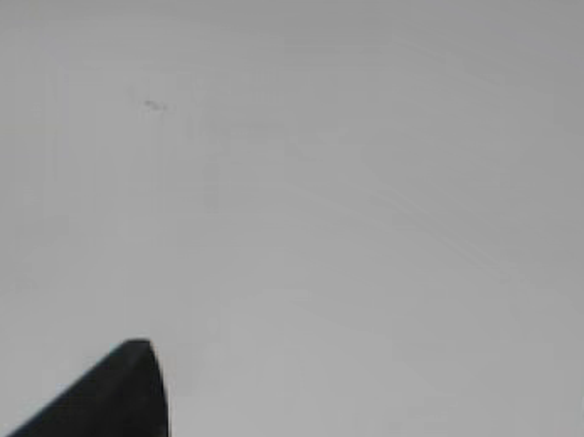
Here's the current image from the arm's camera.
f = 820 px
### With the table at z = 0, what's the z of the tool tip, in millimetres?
202

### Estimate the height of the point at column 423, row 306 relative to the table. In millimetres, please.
0

